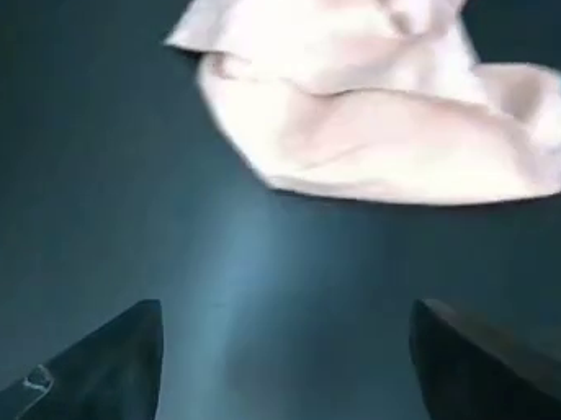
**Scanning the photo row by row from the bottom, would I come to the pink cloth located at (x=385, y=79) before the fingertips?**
No.

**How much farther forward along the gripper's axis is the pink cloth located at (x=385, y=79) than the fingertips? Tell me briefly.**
Approximately 17.3 cm.

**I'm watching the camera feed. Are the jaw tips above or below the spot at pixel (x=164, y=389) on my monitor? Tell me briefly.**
In the image, the jaw tips are above the spot at pixel (x=164, y=389).

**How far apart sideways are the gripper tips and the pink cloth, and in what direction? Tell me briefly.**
Should be 5.6 cm to the right.

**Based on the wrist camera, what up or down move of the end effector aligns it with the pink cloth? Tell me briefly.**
Approximately 3.8 cm up.

